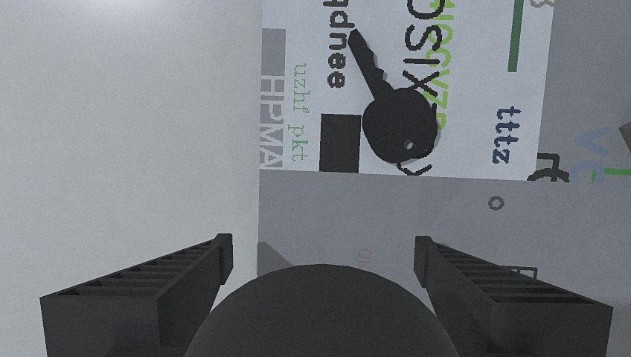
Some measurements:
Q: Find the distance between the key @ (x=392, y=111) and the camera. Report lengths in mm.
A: roughly 170 mm
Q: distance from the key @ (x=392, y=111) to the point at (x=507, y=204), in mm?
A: roughly 60 mm
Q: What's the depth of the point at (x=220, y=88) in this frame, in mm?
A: roughly 177 mm
